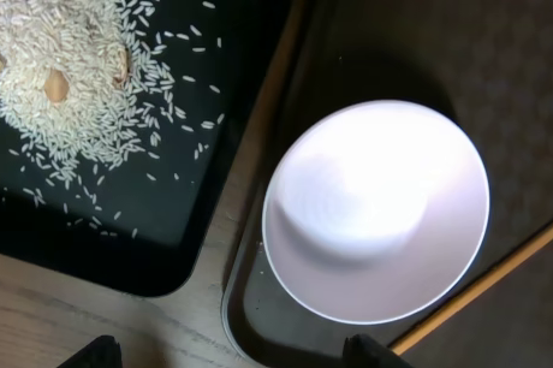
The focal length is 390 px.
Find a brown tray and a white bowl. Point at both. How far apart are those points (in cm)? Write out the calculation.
Brown tray: at (504, 61), depth ~ 22.8 cm
White bowl: at (375, 215), depth ~ 24.4 cm
Gap across the image ~ 11.5 cm
Depth gap = 24.4 - 22.8 = 1.6 cm
Total distance = sqrt(gap across the image**2 + depth gap**2) = sqrt(11.5**2 + 1.6**2) = 11.6 cm
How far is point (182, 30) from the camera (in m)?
0.216
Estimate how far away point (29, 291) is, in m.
0.256
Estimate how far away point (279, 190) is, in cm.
22.5
